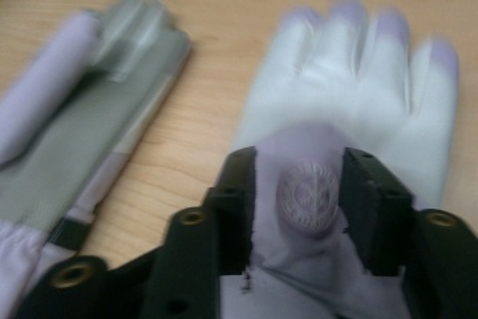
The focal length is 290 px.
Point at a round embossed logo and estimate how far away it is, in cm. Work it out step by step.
Pixel: (308, 182)
Endpoints: (308, 161), (308, 233)
Size in pixels = 233 - 161 = 72 px
Actual size: about 2.8 cm
Distance = focal length * actual size / size in pixels = 290 * 2.8 / 72 = 11.3 cm
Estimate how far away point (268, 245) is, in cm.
10.2
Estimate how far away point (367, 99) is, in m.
0.13
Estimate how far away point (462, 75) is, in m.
0.18
